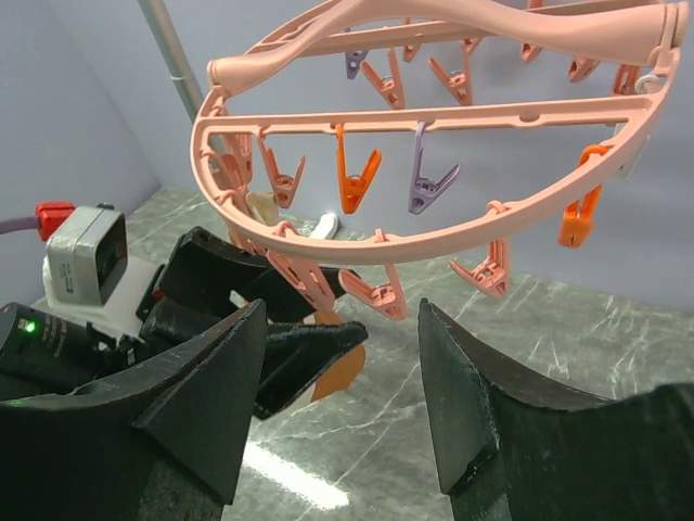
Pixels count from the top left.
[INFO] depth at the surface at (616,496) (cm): 4.0
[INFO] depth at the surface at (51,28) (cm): 75.4
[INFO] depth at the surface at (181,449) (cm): 7.9
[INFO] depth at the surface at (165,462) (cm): 7.3
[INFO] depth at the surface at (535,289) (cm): 63.8
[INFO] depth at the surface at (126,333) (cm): 24.6
